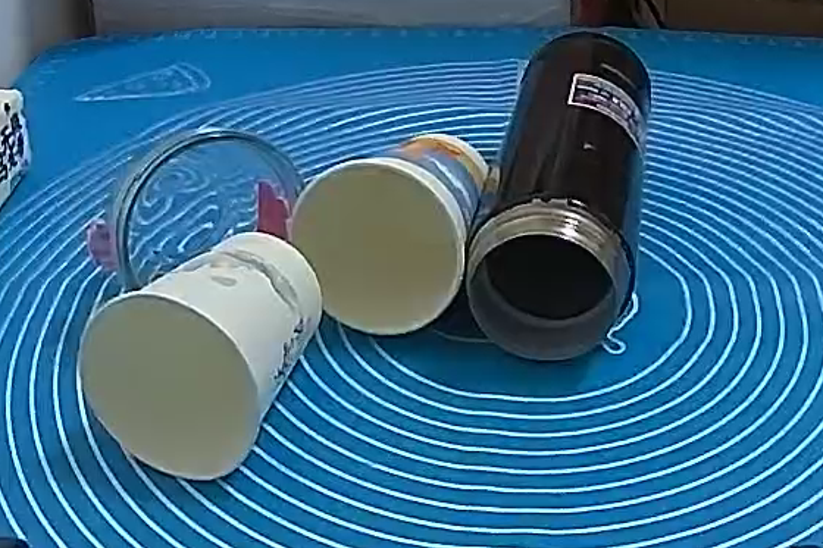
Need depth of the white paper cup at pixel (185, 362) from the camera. 34.7 cm or so.
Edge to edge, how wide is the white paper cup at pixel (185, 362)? roughly 6.0 cm
